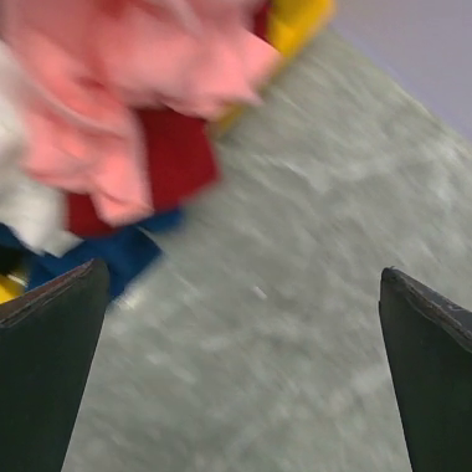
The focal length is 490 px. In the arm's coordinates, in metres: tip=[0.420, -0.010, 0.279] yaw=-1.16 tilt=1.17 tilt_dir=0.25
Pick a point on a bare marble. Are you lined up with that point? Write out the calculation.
Bare marble: pixel (240, 395)
Where the gripper would land if lowered straight down: (141, 319)
Error right in the picture ≈ 0.085 m
Error up in the picture ≈ -0.059 m
Picture right, in the arm's axes = (cos(yaw), sin(yaw)) = (cos(-1.16), sin(-1.16)) = (0.399, -0.917)
Picture up, in the arm's axes = (-sin(yaw), cos(yaw)) = (0.917, 0.399)
Move = error right × picture right + error up × picture up = 0.085 × (0.399, -0.917) + (-0.059) × (0.917, 0.399) = (-0.020, -0.101) m
Goal = tip + move = (0.420, -0.010) + (-0.020, -0.101) = (0.400, -0.111) m
Distance to move = √((-0.020)² + (-0.101)²) = 0.103 m
Lined up (within 0.02 m)? 0.103 ≥ 0.02, so no
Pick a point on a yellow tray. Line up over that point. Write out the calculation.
Yellow tray: pixel (303, 1)
Where the gripper would land if lowered straight down: (141, 319)
Error right in the picture ≈ 0.116 m
Error up in the picture ≈ 0.283 m
Picture right, in the arm's axes = (cos(yaw), sin(yaw)) = (cos(-1.16), sin(-1.16)) = (0.399, -0.917)
Picture up, in the arm's axes = (-sin(yaw), cos(yaw)) = (0.917, 0.399)
Move = error right × picture right + error up × picture up = 0.116 × (0.399, -0.917) + 0.283 × (0.917, 0.399) = (0.306, 0.007) m
Goal = tip + move = (0.420, -0.010) + (0.306, 0.007) = (0.726, -0.003) m
Distance to move = √(0.306² + 0.007²) = 0.306 m
Lined up already (within 0.02 m)? 0.306 ≥ 0.02, so no
